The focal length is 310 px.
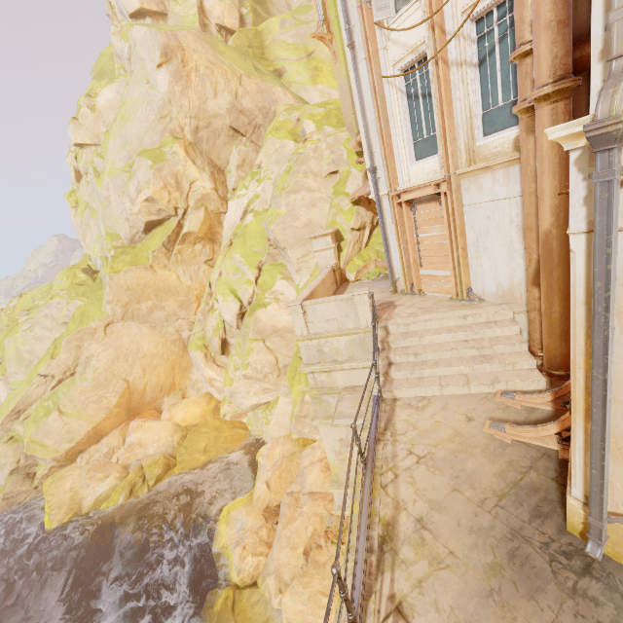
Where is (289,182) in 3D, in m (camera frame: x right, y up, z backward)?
(-1.13, 6.64, -16.03)

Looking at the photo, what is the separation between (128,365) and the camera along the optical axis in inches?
816

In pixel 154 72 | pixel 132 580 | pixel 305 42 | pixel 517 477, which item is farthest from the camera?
pixel 305 42

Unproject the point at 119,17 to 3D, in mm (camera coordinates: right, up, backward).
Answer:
(-15314, 23456, -24812)

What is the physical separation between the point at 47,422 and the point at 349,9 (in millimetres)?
25168

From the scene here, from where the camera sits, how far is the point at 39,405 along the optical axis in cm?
1933

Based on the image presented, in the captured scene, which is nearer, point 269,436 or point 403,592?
point 403,592

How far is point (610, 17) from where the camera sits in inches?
86.7

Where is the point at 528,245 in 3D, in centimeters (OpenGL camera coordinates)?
(483, 147, -695)

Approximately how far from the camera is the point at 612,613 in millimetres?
3203

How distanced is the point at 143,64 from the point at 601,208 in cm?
2320

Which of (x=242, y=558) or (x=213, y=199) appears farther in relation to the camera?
(x=213, y=199)

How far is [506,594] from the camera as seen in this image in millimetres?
3555

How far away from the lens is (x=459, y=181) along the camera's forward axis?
8438 millimetres

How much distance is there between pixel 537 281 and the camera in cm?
703

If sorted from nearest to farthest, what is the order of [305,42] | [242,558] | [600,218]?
1. [600,218]
2. [242,558]
3. [305,42]

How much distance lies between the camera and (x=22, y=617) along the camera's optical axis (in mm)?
13797

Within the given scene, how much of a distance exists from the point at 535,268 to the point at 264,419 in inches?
663

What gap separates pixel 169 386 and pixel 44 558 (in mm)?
10528

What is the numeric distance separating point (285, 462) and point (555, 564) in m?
13.8

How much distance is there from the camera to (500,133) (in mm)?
7473

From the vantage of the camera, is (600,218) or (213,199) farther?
(213,199)

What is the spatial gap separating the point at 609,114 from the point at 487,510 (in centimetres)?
485
